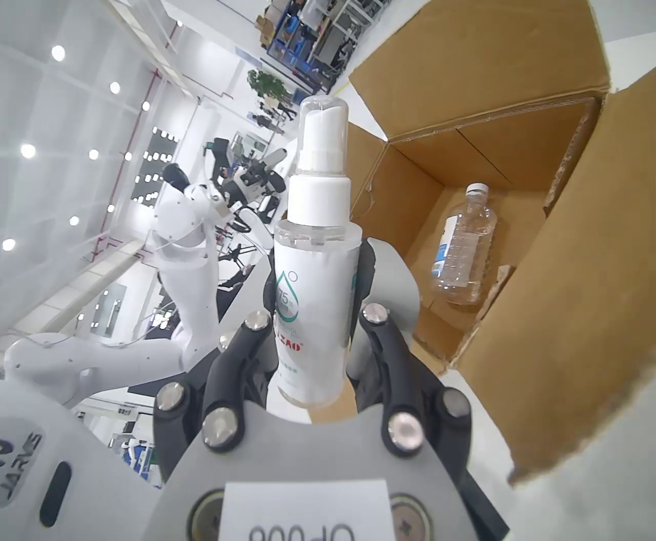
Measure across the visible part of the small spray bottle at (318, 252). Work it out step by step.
True size: about 3.5 cm
Opposite edges: (274, 252), (358, 252)
Apparent size = 358 - 274 = 84 px
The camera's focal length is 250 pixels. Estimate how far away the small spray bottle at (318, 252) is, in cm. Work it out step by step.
Distance from the camera = focal length * true size / apparent size = 250 * 3.5 / 84 = 10.4 cm
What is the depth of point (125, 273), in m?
6.459
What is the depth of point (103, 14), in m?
3.618
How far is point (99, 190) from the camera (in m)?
5.679
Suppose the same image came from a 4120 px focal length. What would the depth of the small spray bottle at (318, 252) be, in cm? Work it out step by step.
Distance from the camera = focal length * true size / apparent size = 4120 * 3.5 / 84 = 171.7 cm
